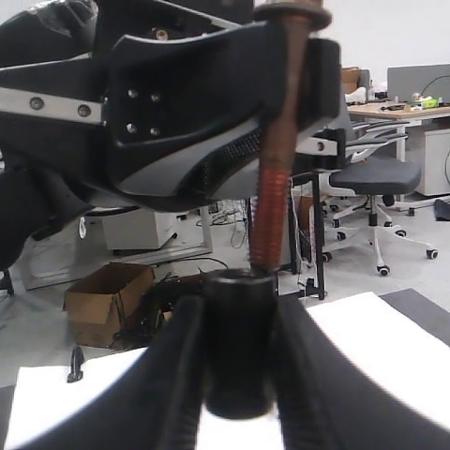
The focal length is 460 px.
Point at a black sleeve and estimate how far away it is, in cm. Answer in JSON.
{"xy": [238, 361], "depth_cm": 10.6}
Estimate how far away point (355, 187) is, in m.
2.569
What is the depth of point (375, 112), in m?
3.475
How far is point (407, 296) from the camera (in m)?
0.818
